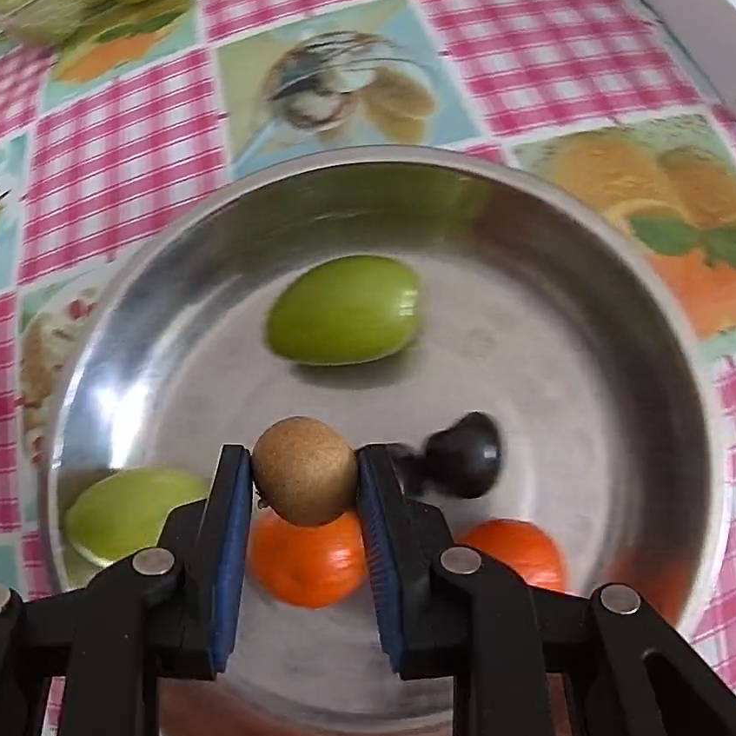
Can I get the width of the brown kiwi at (302, 462)?

Somewhere near 1.0 in.

In terms of distance to the camera, which is greater: the brown kiwi at (302, 462) or the steel bowl at (549, 328)?

The steel bowl is deeper.

